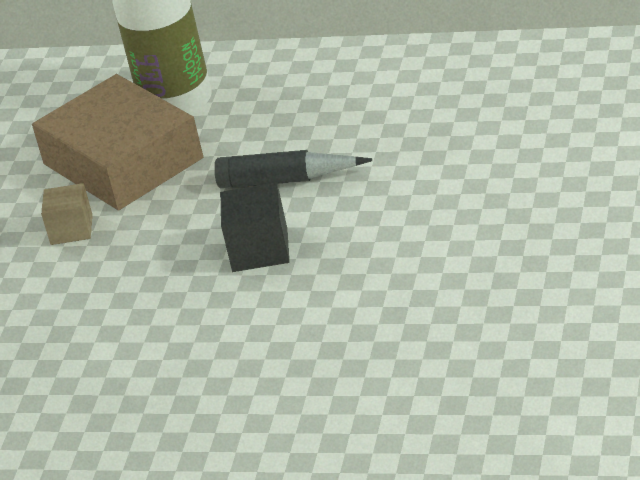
Operator: How far from the camera would you say the box at (118,141) is?
Robot: 4.3 feet
Operator: Work out how far the cube at (67,214) is from the camera's viewpoint.
Robot: 4.2 feet
Operator: the depth at the surface at (189,103)?
Robot: 4.5 feet
Operator: Is the surface at (128,31) in excess of 2 feet from the lens? Reply YES or NO.
Robot: YES
Operator: Estimate, in the real 3D scene, the distance from the cube at (67,214) to the marker at (279,167).
Robot: 0.4 feet
Operator: How far away does the marker at (279,167) sit from the point where this was shot?
Robot: 4.3 feet
Operator: Depth reading at the surface at (166,92)?
Robot: 4.5 feet
Operator: I need the actual distance from the surface at (189,103) to the surface at (128,31), not the on-screen one.
Robot: 0.2 feet
